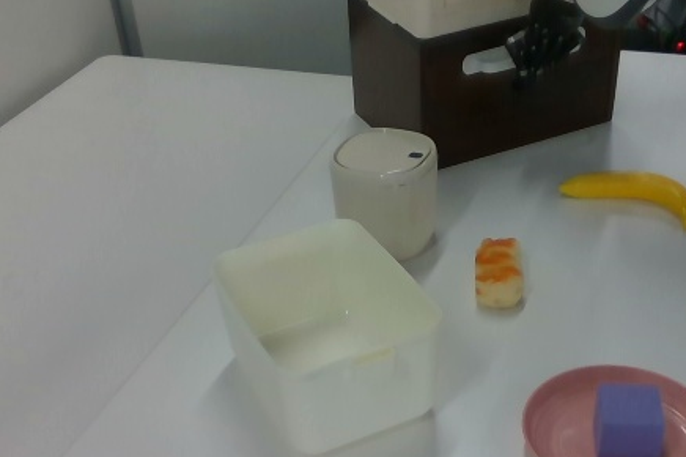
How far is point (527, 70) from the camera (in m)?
1.39
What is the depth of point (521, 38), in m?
1.33
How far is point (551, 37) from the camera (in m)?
1.34
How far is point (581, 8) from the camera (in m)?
1.13
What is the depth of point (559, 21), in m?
1.28
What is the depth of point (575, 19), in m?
1.28
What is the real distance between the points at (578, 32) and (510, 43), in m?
0.11
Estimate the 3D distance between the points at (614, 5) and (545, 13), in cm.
20.1
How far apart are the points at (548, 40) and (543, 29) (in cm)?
1.8
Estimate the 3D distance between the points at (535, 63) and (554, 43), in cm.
4.3
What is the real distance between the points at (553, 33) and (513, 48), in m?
0.06
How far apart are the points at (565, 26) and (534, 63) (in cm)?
9.6
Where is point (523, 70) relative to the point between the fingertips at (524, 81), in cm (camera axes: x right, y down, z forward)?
-0.7, -1.0, -2.7
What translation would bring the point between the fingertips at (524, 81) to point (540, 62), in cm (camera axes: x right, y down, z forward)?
1.5, -1.8, -4.1
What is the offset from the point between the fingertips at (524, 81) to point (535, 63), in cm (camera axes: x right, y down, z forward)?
0.7, -1.4, -4.6
